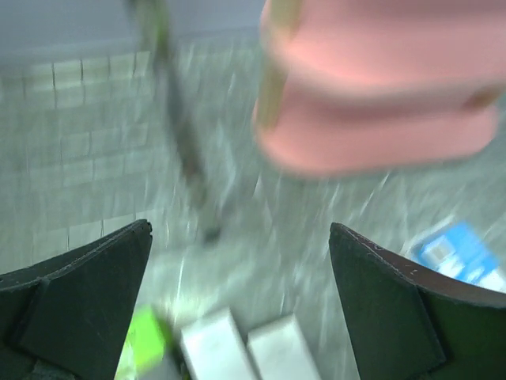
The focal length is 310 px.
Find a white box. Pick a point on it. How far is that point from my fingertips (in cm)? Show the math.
Where the fingertips would meet: at (239, 228), depth ≈ 14.9 cm
White box: at (278, 348), depth ≈ 33.0 cm
Forward = object depth - fingertip depth = 33.0 - 14.9 = 18.1 cm
Right of the fingertips ≈ 3.5 cm
Down from the fingertips ≈ 15.0 cm
Total distance = sqrt(forward^2 + right^2 + down^2) = sqrt(18.1^2 + 3.5^2 + 15.0^2) = 23.8 cm
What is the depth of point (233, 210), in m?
0.43
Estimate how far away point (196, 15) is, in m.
0.52
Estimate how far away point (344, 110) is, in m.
0.48
